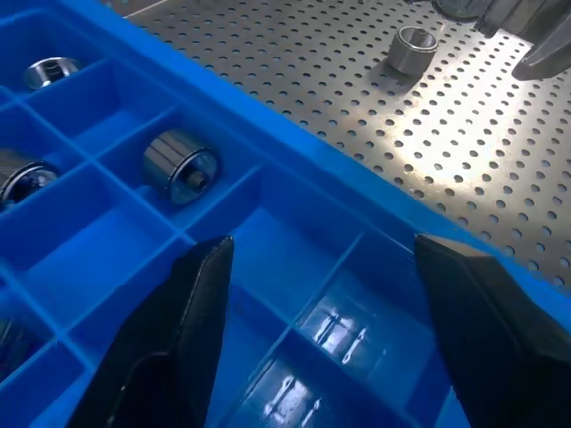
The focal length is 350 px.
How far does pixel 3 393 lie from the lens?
0.346ft

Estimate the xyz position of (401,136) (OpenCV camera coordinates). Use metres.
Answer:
(0.079, -0.056, 0.243)

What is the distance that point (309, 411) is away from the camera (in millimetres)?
136

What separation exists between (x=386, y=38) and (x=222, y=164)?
0.733ft

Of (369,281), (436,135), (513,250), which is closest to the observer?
(369,281)

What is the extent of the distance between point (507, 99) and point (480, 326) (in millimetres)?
284

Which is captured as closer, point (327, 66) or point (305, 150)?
point (305, 150)

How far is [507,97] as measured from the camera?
0.286m

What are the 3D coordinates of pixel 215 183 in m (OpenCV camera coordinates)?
(-0.038, -0.018, 0.185)

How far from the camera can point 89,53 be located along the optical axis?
0.640 ft

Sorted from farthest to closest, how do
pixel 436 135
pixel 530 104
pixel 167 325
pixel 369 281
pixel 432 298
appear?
pixel 530 104 > pixel 436 135 > pixel 369 281 > pixel 432 298 > pixel 167 325

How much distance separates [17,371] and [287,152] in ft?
0.391

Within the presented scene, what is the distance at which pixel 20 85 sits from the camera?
199 mm

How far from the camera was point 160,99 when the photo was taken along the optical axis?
0.180 metres

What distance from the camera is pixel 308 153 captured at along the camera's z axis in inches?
5.60

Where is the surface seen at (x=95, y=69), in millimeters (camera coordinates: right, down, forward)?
(-102, -80, 185)

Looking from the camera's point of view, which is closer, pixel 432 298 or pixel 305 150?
pixel 432 298

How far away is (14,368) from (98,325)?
0.104 ft

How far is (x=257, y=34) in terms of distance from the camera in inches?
11.51

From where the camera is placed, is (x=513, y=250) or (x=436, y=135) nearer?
(x=513, y=250)

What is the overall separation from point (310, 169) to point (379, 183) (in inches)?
1.11

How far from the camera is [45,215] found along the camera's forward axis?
148 mm

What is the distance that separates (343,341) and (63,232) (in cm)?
13.6
